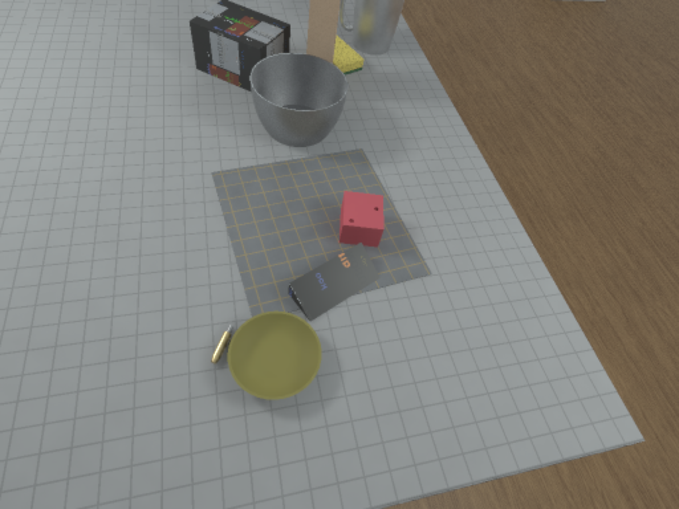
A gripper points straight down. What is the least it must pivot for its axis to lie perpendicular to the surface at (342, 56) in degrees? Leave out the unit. 1
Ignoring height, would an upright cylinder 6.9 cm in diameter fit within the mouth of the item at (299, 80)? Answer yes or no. yes
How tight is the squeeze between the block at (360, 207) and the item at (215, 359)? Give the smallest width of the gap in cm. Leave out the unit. 18.8
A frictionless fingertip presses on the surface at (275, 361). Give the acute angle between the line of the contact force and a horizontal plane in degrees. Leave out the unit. 90
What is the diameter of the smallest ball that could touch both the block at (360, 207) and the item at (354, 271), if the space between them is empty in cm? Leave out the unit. 1.4
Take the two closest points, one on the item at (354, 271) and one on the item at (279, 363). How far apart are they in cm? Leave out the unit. 2.0
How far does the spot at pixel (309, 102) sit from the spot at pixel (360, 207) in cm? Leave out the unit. 28.1
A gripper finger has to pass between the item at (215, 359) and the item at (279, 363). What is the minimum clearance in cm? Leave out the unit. 1.3
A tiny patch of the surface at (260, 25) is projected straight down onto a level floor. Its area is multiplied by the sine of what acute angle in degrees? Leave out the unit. 90
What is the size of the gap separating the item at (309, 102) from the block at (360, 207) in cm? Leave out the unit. 12.5
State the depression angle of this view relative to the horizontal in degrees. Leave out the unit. 54
